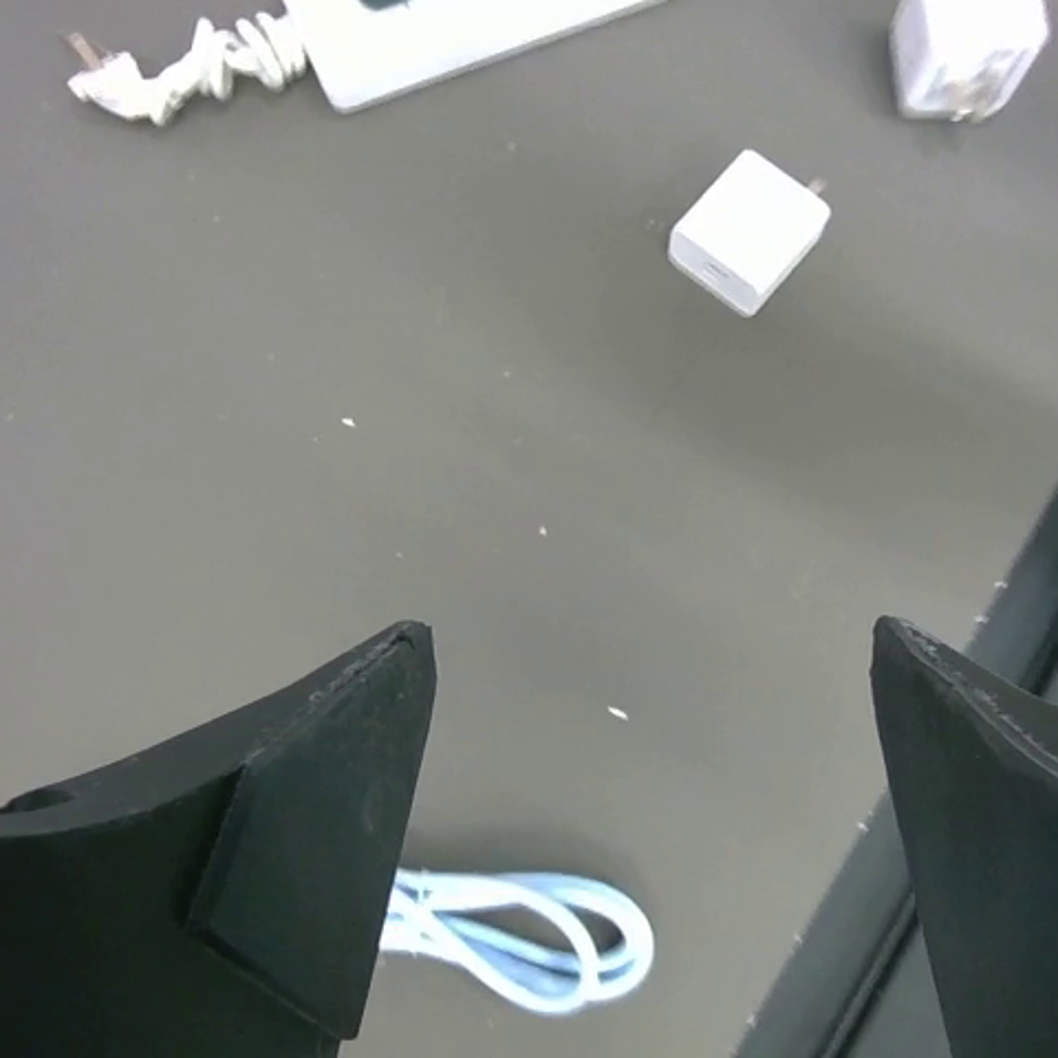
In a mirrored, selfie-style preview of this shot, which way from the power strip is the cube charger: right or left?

Left

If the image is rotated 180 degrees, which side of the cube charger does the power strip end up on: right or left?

Right

